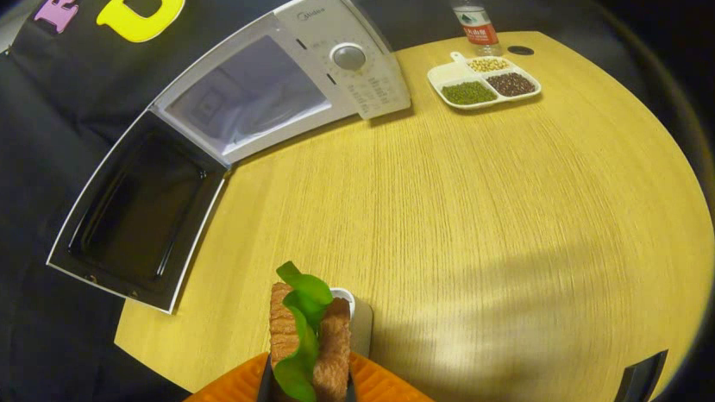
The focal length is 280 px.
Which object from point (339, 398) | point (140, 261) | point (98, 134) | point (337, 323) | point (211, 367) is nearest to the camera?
point (339, 398)

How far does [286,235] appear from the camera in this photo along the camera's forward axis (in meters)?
0.348

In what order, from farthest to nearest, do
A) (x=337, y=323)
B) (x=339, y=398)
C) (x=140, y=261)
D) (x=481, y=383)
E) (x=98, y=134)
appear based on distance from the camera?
1. (x=98, y=134)
2. (x=140, y=261)
3. (x=481, y=383)
4. (x=337, y=323)
5. (x=339, y=398)

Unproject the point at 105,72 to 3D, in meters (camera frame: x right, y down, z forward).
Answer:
(-0.771, -0.549, 0.529)

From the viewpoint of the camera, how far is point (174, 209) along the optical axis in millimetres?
400

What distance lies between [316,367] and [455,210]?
22.3cm

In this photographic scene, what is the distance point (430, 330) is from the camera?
21.0 cm

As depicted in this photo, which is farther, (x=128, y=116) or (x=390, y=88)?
(x=128, y=116)

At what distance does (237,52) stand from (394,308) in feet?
1.375

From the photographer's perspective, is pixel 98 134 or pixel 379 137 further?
pixel 98 134

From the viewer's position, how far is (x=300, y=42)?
30.8 centimetres

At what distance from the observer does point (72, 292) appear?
626 millimetres

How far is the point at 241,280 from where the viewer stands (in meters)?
0.330

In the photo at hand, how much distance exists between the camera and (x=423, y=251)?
0.859ft

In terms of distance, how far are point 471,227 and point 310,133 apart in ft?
1.095

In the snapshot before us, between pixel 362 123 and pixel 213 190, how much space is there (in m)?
0.303

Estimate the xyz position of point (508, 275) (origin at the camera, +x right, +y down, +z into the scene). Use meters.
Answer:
(0.138, 0.067, 0.212)

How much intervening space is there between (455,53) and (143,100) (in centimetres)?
89.9

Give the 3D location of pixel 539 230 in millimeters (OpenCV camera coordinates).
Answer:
(176, 23, 223)

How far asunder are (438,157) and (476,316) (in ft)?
0.680

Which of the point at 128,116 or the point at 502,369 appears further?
the point at 128,116

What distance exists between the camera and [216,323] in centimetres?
29.8

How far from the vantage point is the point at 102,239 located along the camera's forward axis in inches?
10.48
